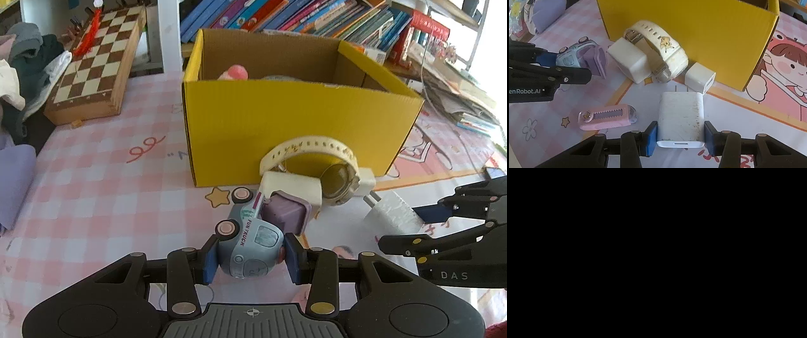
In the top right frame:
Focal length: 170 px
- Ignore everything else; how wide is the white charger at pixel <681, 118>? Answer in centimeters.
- 3.8 cm
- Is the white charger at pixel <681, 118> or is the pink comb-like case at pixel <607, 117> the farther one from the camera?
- The pink comb-like case
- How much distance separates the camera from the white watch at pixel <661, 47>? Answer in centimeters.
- 16.5 cm
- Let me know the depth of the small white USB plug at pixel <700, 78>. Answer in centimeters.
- 19.1 cm
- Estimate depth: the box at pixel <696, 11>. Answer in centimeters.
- 15.0 cm
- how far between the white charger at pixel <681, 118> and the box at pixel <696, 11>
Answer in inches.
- 4.0 in
